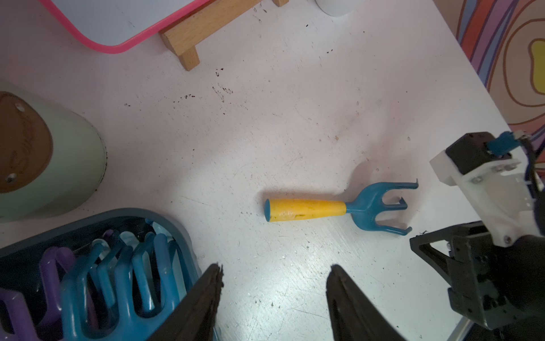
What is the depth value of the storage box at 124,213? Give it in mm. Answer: 145
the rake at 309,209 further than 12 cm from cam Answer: Yes.
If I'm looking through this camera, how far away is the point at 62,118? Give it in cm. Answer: 15.5
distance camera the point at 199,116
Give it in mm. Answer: 227
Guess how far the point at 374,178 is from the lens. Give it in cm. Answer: 27.4
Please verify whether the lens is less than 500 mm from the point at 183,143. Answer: Yes.
